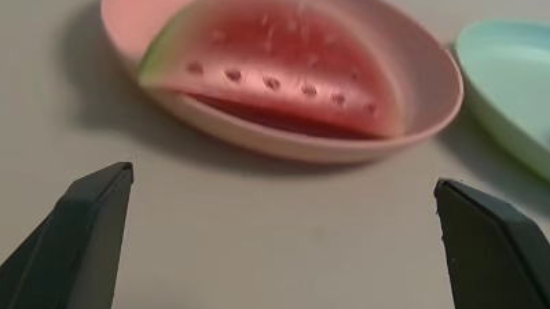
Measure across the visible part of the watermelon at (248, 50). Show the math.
Real size ≈ 10.6 cm
Opposite edges: (166, 26), (392, 94)
Size in the image = √((392 − 166)² + (94 − 26)²) = 236 px
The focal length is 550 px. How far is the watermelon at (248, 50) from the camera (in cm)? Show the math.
Depth = focal length × real size / size in the image = 550 × 10.6 / 236 = 24.7 cm
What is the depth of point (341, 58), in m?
0.243
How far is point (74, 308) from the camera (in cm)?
8.5
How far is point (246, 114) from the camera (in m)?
0.225
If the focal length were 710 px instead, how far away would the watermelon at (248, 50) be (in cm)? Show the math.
Depth = focal length × real size / size in the image = 710 × 10.6 / 236 = 31.9 cm
